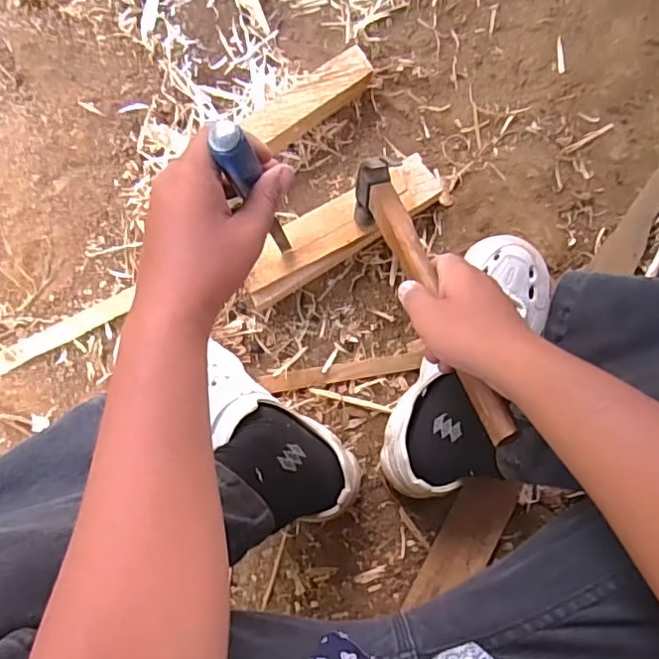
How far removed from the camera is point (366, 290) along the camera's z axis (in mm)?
619

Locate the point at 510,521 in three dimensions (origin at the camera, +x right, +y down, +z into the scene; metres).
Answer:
(0.195, 0.206, 0.603)

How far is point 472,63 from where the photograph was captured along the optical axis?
0.645 metres

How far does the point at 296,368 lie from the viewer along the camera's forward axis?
2.024ft

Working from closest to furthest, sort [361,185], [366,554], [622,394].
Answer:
[622,394] → [361,185] → [366,554]

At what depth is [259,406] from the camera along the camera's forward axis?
1.666 feet

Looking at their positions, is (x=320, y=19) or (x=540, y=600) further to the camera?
(x=320, y=19)

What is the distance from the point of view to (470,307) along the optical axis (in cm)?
38.8

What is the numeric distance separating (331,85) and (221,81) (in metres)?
0.136

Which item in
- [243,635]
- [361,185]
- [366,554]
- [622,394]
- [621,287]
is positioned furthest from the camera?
[366,554]

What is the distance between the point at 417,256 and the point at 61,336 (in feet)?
1.264

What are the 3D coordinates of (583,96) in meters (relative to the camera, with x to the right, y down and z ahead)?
(0.284, -0.261, 0.630)

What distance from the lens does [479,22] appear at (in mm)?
641

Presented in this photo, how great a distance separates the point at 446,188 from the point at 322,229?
0.517 feet

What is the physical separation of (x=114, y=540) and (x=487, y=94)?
1.950 ft

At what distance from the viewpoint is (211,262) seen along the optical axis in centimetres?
34.5

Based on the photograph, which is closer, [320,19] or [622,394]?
[622,394]

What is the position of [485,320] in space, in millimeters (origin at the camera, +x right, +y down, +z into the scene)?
(105, -6, 377)

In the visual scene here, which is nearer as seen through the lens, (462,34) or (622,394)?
(622,394)

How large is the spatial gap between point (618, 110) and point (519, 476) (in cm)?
43.5

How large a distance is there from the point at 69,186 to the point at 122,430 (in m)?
0.418

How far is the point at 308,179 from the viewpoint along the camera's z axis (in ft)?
2.061

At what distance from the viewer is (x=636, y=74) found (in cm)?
63.5
